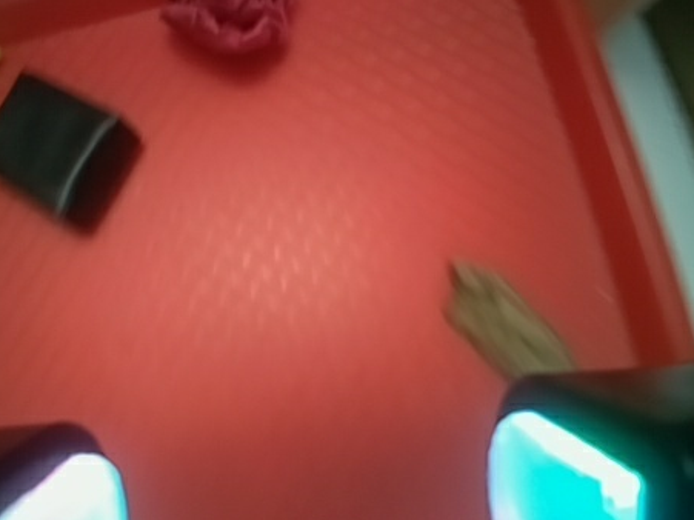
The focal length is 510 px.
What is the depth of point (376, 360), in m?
0.183
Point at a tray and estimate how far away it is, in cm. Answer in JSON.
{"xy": [250, 340], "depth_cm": 18.3}
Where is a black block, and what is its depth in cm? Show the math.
Position in the image: (65, 151)
Edge pixels: (29, 196), (87, 103)
Apparent size = √((87 − 29)² + (196 − 103)²) = 110 px
Actual size ≈ 3.7 cm
Distance = focal length × actual size ÷ apparent size = 510 × 3.7 ÷ 110 = 17.2 cm
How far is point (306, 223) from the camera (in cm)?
19.0
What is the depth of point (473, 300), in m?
0.180
